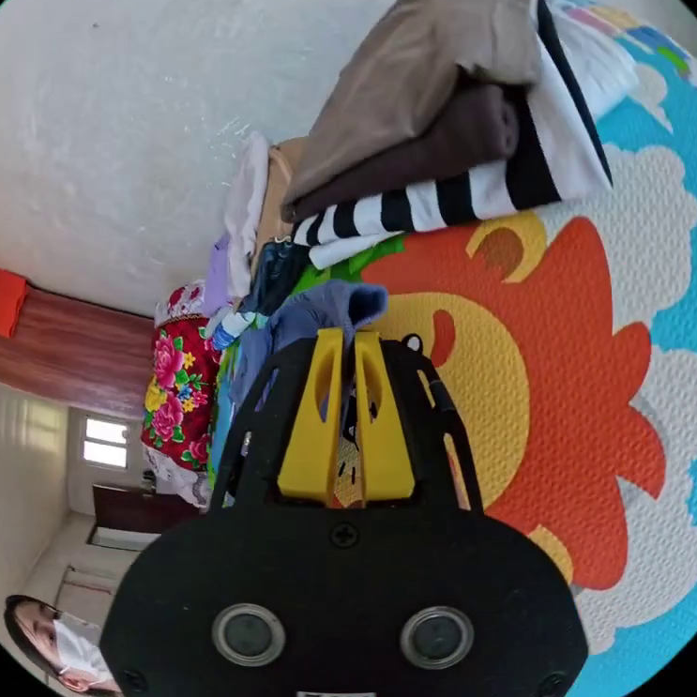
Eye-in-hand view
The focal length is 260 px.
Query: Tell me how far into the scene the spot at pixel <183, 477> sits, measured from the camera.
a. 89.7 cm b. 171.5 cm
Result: a
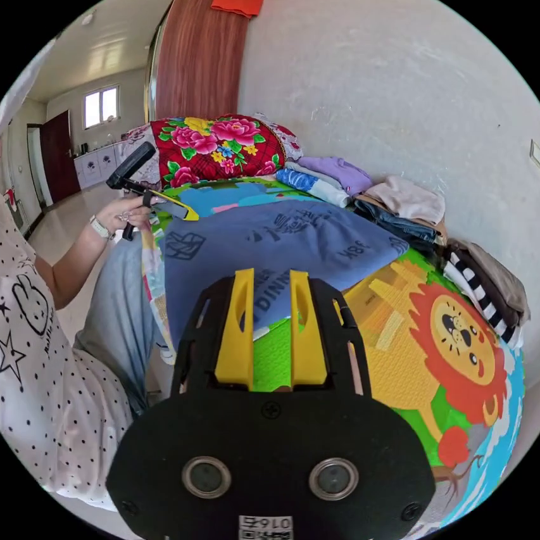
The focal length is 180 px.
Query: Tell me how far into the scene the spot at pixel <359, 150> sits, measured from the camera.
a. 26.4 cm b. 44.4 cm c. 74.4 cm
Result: c
